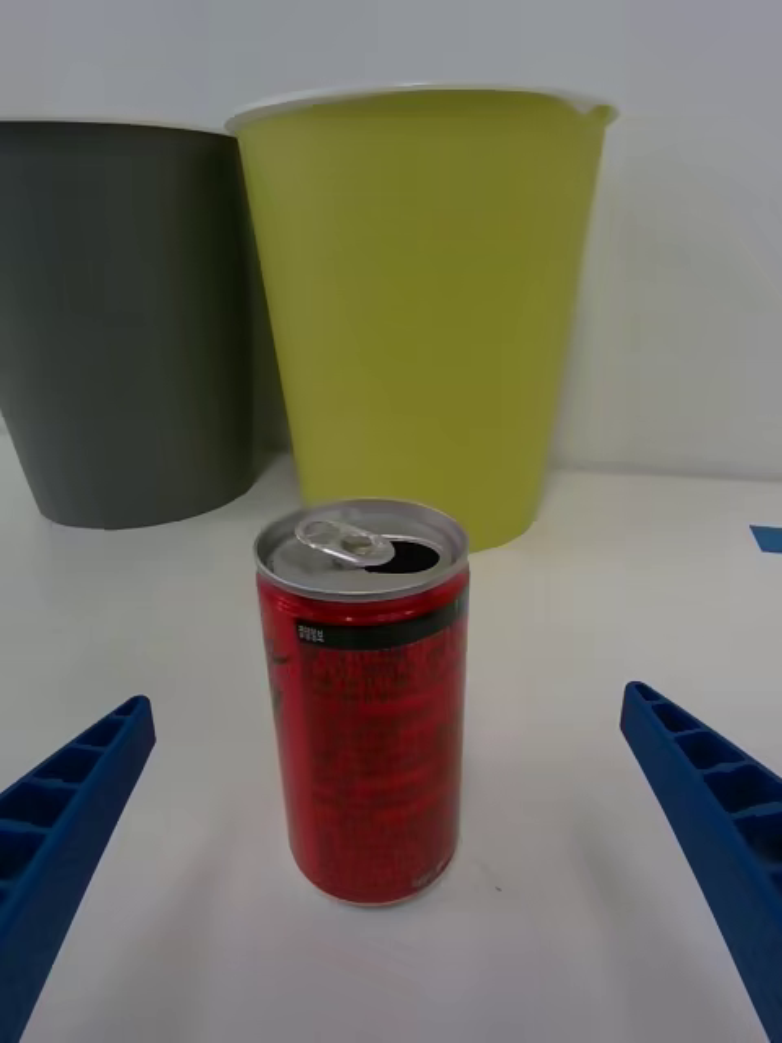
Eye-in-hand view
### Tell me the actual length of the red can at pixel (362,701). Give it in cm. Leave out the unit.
11.0

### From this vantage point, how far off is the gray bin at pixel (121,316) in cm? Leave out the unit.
35.8

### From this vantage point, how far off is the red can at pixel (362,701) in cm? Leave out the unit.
14.3

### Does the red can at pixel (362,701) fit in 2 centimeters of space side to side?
no

